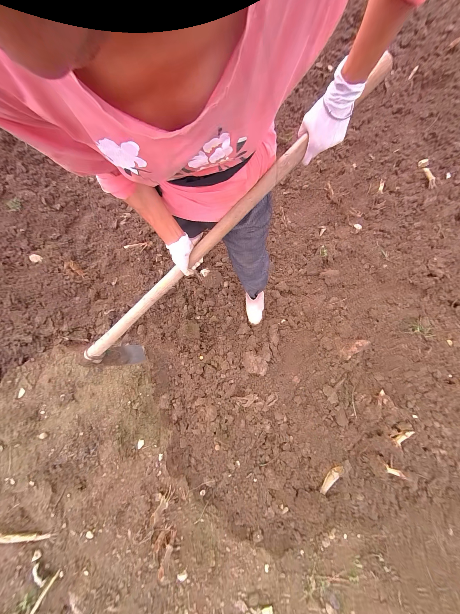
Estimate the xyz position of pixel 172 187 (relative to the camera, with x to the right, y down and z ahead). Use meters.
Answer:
(-0.110, -0.230, 0.395)

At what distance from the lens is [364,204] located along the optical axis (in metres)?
1.351

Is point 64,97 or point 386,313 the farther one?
point 386,313

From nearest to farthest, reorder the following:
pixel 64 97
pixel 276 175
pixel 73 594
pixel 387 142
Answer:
pixel 64 97
pixel 276 175
pixel 73 594
pixel 387 142

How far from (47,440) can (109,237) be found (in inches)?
42.90

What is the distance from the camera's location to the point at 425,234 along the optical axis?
49.36 inches

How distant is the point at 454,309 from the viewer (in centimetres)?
120.8

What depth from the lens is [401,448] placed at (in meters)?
0.975

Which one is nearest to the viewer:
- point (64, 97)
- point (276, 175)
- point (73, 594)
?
point (64, 97)

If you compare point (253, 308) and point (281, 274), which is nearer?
point (253, 308)

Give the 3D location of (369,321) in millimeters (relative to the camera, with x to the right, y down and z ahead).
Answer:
(794, 82, 1163)

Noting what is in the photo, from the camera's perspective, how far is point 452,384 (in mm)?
1052

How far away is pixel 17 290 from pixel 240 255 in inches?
50.43

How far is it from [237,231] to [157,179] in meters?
0.362

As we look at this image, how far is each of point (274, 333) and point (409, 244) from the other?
102.6 cm

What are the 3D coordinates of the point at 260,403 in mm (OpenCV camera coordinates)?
(151, 481, 1027)

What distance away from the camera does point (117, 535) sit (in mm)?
901

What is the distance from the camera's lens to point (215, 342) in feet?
3.805

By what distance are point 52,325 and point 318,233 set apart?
1.578 metres

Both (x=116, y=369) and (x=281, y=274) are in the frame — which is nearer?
(x=116, y=369)

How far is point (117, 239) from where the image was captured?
1.231m

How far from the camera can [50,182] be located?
1.320 m

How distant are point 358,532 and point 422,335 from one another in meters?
1.029
